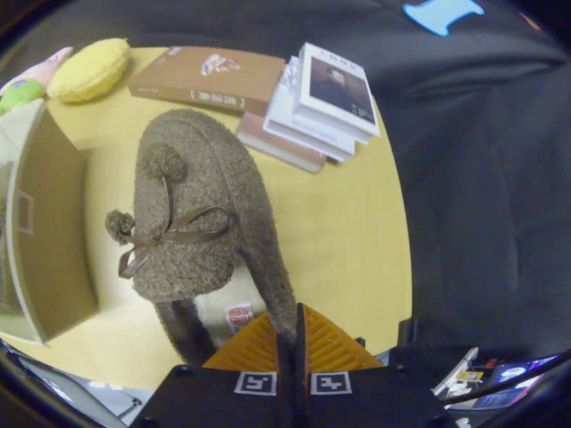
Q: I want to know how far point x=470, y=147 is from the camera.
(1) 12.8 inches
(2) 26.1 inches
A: (2) 26.1 inches
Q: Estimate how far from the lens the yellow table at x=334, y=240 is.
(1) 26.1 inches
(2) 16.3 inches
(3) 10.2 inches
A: (2) 16.3 inches
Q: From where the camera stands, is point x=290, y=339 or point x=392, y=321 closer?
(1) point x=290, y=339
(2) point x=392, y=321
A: (1) point x=290, y=339
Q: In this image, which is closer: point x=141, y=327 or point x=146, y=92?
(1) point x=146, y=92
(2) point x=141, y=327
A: (2) point x=141, y=327
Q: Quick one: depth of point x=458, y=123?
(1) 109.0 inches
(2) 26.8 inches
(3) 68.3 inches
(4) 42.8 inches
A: (2) 26.8 inches
